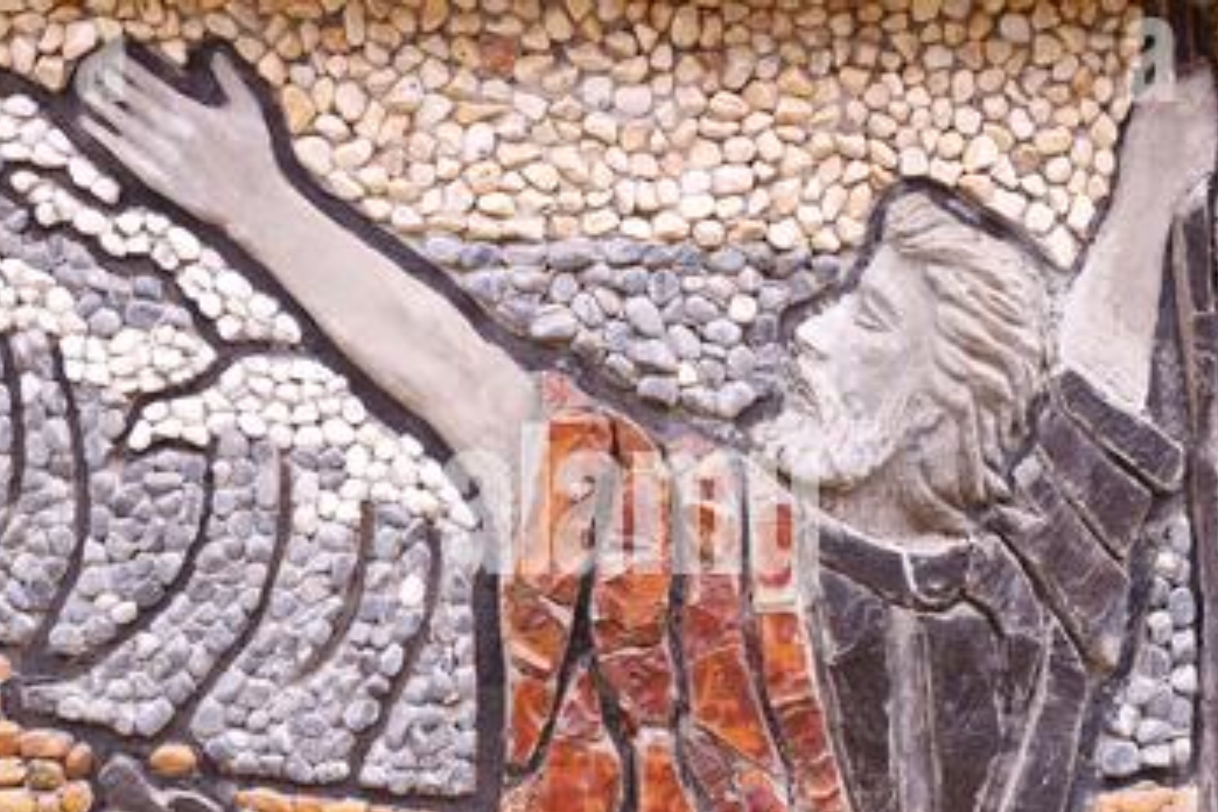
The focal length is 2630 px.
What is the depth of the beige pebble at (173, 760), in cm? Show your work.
Edge pixels: (148, 761), (198, 761)
Actual span: about 6.5 cm
Span in the image = 198 - 148 = 50 px
Depth = focal length * actual span / span in the image = 2630 * 6.5 / 50 = 341.9 cm
